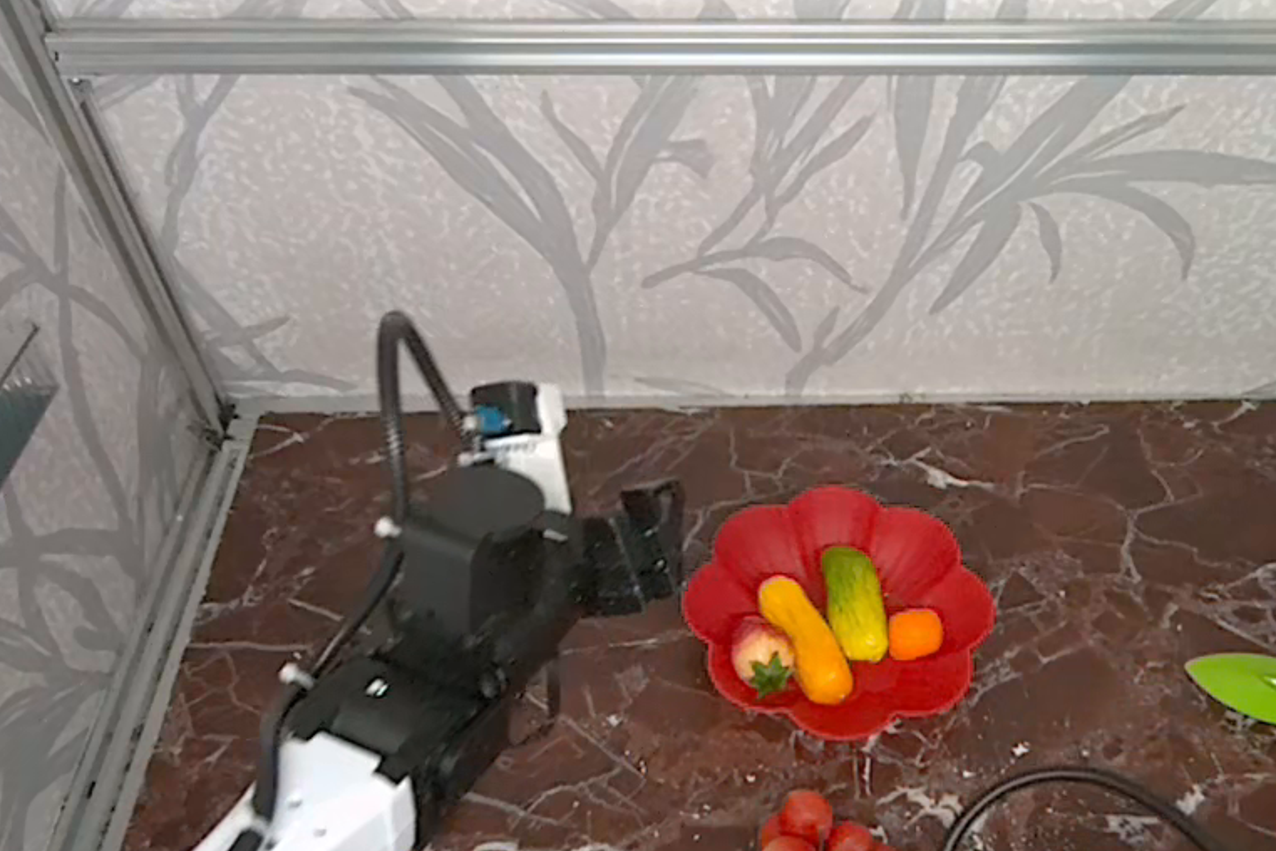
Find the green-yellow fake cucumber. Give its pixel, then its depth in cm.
(853, 585), 104.4 cm
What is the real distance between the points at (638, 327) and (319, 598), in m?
0.394
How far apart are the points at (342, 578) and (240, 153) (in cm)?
37.7
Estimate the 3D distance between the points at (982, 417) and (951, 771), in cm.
39.8
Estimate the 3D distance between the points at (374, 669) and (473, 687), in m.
0.048
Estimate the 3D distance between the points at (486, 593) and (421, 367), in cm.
13.9
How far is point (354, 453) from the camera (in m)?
1.204
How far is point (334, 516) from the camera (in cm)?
115.6
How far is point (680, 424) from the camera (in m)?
1.226
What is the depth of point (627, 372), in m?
1.254
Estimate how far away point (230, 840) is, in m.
0.503
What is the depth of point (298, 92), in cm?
100.9
